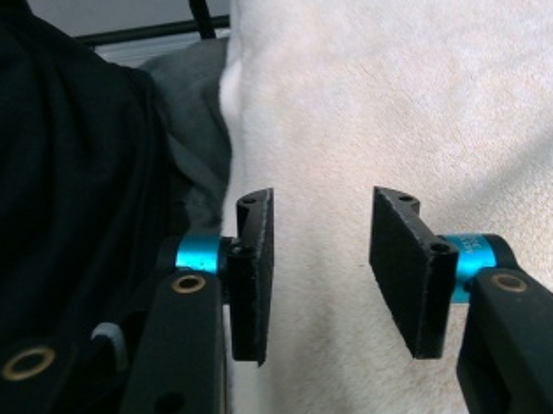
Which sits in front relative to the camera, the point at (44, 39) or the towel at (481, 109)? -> the towel at (481, 109)
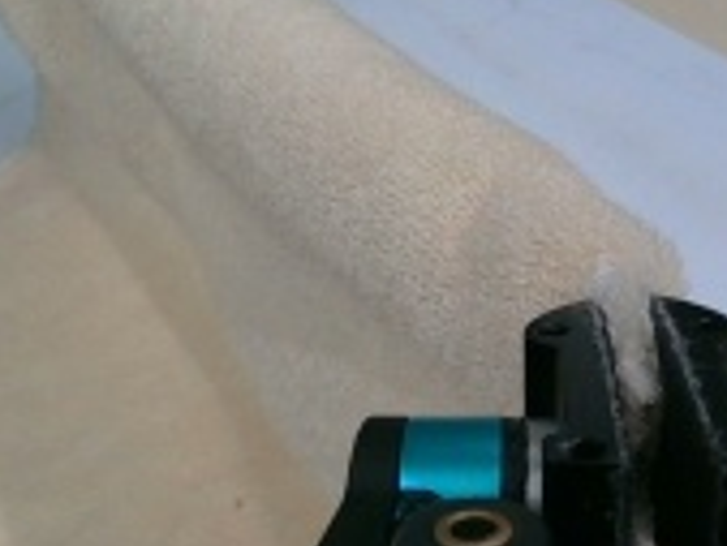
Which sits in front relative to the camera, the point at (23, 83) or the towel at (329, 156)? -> the towel at (329, 156)
